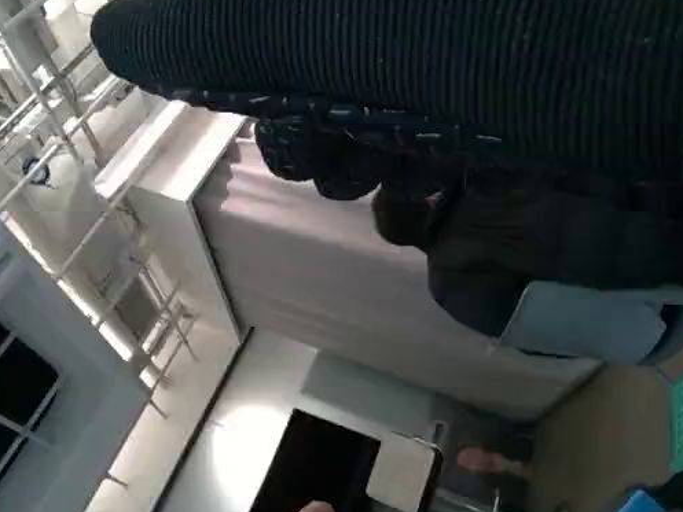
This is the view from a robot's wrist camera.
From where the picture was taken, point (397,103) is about 6.6 cm away.
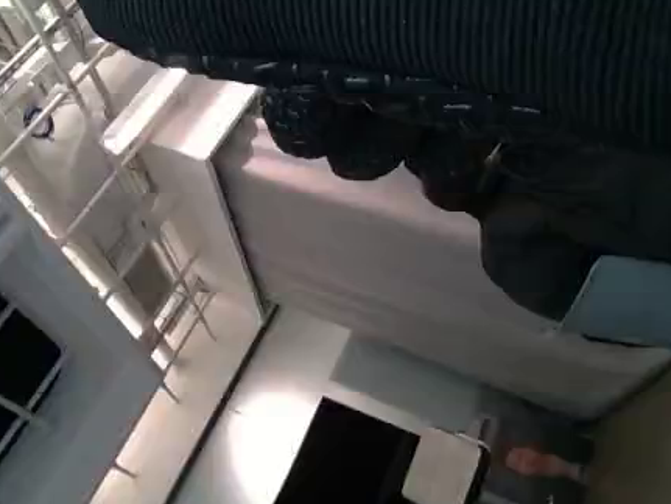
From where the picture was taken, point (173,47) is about 7.5 cm away.
